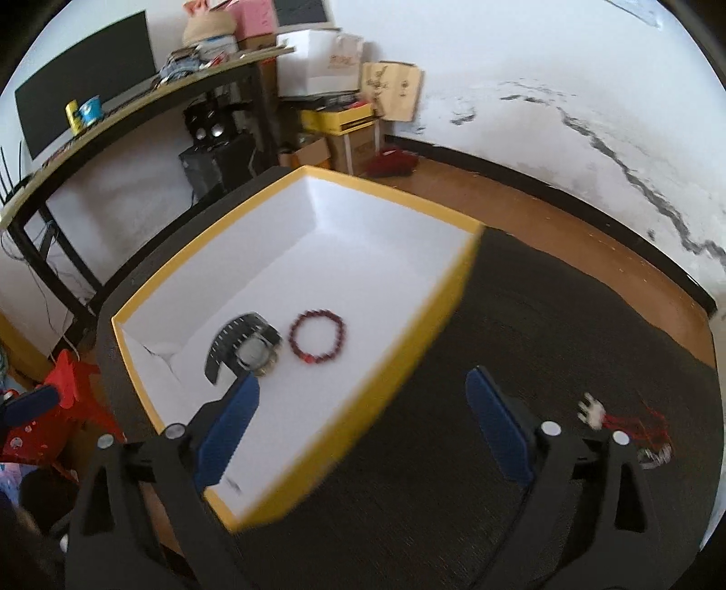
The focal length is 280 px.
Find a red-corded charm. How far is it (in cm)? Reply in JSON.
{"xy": [311, 359], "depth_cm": 28.1}
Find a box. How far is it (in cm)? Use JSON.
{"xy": [321, 238], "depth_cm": 40.0}
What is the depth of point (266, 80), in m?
0.95
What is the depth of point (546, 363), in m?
0.26
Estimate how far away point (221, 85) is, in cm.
57.5
